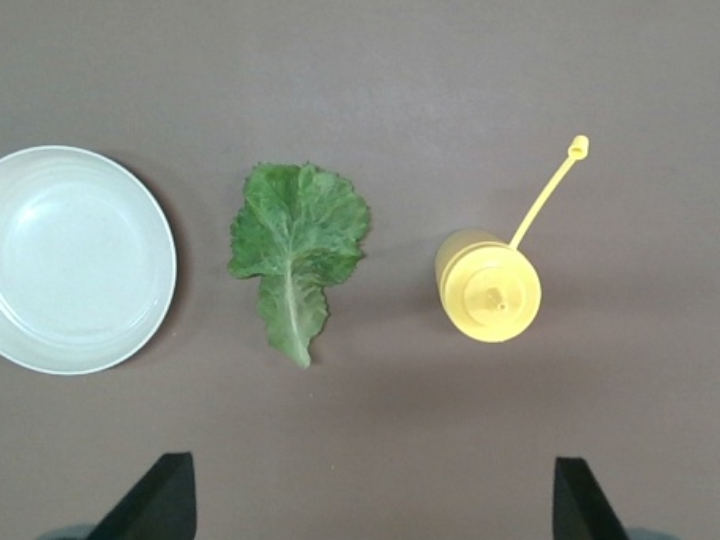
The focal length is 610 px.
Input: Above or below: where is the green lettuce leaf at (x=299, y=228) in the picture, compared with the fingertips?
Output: Above
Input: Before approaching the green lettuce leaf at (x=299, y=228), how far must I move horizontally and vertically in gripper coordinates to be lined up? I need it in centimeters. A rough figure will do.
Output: 9 cm to the left, 4 cm up
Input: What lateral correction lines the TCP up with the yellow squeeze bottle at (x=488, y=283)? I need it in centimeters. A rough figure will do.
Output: 5 cm to the right
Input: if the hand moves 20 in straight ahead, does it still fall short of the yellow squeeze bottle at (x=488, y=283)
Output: No
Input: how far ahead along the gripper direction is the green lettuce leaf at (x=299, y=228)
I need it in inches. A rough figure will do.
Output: About 15 in
